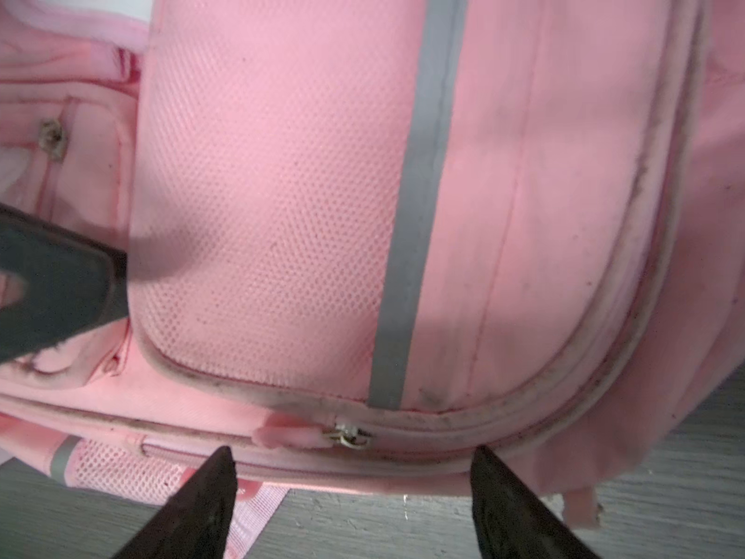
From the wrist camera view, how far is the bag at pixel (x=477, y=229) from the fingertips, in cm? 7.2
